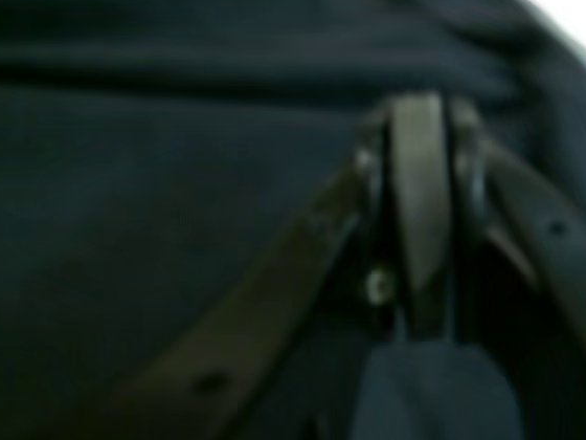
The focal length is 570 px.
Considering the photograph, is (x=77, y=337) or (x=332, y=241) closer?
(x=332, y=241)

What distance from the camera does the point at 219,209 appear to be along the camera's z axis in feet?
0.601

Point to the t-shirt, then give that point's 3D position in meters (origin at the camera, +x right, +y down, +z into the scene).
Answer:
(84,173), at (-0.059, -0.014, 0.190)

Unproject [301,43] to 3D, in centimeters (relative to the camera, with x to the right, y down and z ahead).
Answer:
(0.3, -5.9, 19.5)

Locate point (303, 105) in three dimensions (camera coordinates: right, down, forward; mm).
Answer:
(4, -38, 191)

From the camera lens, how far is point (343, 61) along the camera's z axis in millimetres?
188

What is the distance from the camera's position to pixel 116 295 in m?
0.180

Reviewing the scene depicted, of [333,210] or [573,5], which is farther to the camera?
[573,5]

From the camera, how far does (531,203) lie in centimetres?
8.0

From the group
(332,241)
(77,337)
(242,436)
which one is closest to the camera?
(242,436)

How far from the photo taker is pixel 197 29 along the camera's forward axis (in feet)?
0.658

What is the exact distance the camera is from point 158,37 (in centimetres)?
20.2

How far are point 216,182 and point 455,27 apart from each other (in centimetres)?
9.4

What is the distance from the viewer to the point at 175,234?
0.603 ft

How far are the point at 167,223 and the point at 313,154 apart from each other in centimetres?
4.7

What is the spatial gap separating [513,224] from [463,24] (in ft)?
0.424

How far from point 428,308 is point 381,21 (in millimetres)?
131

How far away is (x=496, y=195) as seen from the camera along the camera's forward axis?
8.4 centimetres
